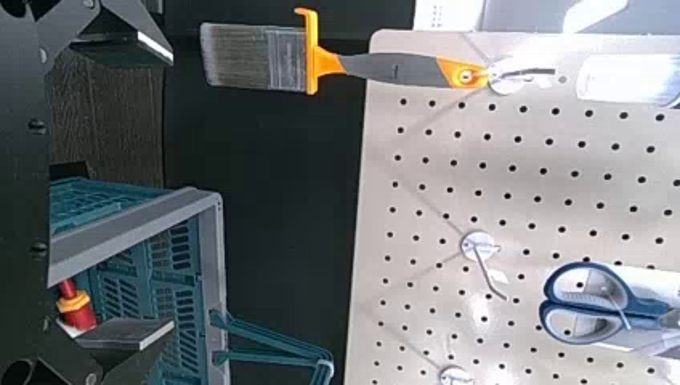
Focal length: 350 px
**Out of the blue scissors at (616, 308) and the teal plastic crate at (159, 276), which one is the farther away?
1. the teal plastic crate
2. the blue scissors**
1.

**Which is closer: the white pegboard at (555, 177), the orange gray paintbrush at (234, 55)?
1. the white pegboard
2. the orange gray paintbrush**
2.

